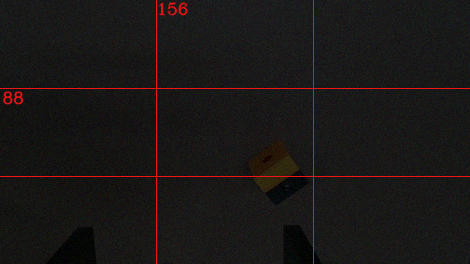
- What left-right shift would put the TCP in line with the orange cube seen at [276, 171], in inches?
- The horizontal offset in the image from the tool tip to the orange cube seen at [276, 171] is 4.9 in right.
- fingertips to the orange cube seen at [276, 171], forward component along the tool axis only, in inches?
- The remaining forward travel before the fingers are even with the orange cube seen at [276, 171] is 14.2 in.
